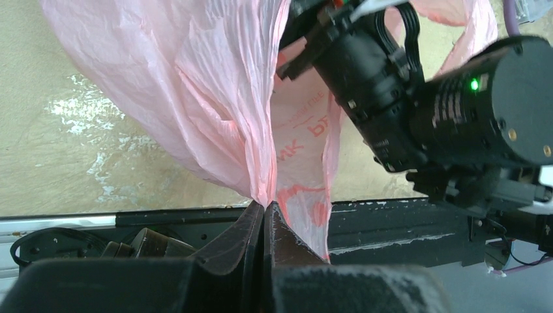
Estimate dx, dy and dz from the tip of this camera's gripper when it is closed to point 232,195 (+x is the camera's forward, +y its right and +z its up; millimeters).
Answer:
(168, -47, -17)

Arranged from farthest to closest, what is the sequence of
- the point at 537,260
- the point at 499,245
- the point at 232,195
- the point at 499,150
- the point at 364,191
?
the point at 537,260, the point at 499,245, the point at 364,191, the point at 232,195, the point at 499,150

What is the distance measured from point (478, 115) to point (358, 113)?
8.2cm

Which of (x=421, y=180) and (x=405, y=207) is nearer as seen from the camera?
(x=421, y=180)

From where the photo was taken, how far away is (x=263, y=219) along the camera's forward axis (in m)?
0.112

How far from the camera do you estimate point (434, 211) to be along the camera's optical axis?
1.495 ft

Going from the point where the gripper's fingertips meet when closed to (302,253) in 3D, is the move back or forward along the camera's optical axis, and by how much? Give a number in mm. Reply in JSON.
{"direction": "back", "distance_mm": 69}

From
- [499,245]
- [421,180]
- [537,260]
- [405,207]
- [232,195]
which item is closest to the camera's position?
[421,180]

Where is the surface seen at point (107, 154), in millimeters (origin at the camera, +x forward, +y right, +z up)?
(263, -165, 4)

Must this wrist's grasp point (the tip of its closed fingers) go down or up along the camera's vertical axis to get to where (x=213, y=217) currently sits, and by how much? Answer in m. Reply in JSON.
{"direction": "down", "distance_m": 0.040}

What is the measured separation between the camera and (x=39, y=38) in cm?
23.8

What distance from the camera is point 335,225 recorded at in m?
0.374

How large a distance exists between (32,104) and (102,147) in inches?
2.46

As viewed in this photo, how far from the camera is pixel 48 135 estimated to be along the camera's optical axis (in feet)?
0.800

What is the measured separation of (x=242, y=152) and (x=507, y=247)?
62.9 cm

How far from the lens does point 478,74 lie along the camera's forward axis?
12.7cm

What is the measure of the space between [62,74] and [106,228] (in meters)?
0.144

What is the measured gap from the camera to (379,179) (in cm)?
40.9

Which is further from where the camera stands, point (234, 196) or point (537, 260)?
point (537, 260)

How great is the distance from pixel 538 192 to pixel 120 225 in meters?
0.342

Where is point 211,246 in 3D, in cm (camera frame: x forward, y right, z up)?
(8.5, -2.1, -2.7)

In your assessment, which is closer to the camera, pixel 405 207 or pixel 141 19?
pixel 141 19

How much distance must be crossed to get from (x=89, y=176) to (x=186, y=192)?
0.291ft

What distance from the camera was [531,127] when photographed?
0.406ft

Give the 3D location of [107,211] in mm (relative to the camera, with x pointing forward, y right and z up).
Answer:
(265, -166, -50)

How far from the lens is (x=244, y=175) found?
143 millimetres

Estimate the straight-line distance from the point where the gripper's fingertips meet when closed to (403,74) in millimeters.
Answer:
123
